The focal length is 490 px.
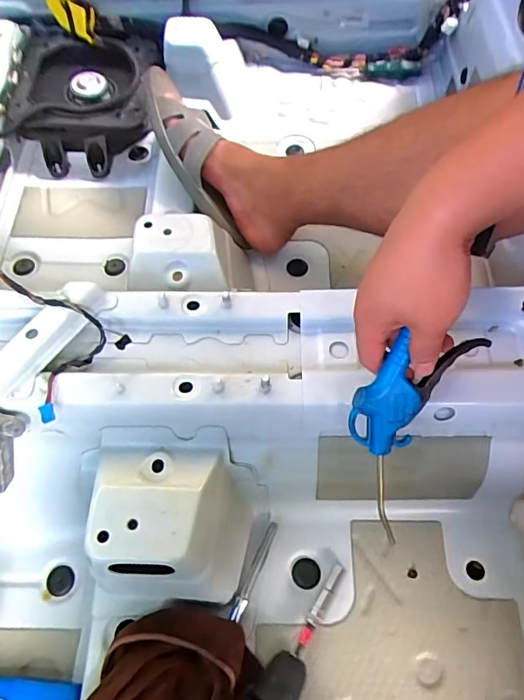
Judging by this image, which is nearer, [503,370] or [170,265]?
[503,370]

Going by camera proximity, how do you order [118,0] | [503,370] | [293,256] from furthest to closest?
[118,0] > [293,256] > [503,370]

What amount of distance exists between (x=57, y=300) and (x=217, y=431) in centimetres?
20.2

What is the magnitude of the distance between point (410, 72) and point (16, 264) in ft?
2.448

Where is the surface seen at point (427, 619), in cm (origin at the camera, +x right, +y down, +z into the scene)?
(17.0, 27.5, 49.0)

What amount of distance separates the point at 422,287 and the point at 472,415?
0.185 meters

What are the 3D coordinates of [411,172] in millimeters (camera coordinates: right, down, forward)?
(139, -165, 453)

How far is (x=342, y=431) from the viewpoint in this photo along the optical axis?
1.561 ft

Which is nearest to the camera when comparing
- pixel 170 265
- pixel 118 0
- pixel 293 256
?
pixel 170 265

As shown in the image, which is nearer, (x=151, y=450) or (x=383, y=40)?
(x=151, y=450)

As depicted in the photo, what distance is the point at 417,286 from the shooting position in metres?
0.332

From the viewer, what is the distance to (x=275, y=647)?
0.481 metres

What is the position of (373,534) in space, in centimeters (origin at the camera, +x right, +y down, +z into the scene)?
(12.3, 20.3, 53.0)

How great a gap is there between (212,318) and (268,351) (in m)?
0.067

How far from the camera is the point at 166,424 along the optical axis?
0.475m

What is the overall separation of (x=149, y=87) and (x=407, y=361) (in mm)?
543

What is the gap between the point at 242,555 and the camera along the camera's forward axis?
20.73 inches

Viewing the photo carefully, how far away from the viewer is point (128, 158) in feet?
2.708

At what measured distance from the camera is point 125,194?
795mm

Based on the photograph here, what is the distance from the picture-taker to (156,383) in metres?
0.464

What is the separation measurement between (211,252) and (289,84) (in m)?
0.495

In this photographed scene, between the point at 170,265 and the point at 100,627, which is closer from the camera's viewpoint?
the point at 100,627

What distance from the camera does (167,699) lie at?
1.445 ft
